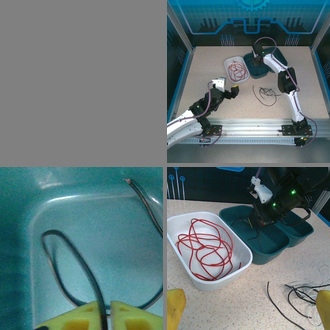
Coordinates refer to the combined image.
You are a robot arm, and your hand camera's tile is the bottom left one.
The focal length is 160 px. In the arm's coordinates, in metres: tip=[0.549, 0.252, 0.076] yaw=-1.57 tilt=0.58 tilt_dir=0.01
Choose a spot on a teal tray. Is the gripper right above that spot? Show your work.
Teal tray: at (8, 230)
Spot straight below the gripper: (106, 294)
Offset right in the image ≈ -0.078 m
Offset up in the image ≈ 0.054 m
Image right, in the arm's axes = (cos(yaw), sin(yaw)) = (cos(-1.57), sin(-1.57)) = (0.001, -1.000)
Image up, in the arm's axes = (-sin(yaw), cos(yaw)) = (1.000, 0.001)
Move = offset right * image right + offset up * image up = -0.078 * (0.001, -1.000) + 0.054 * (1.000, 0.001) = (0.054, 0.078) m
Goal = tip + move = (0.549, 0.252) + (0.054, 0.078) = (0.603, 0.330) m
Length of the move = sqrt(0.054^2 + 0.078^2) = 0.095 m
Lined up (within 0.02 m)? 0.095 >= 0.02, so no
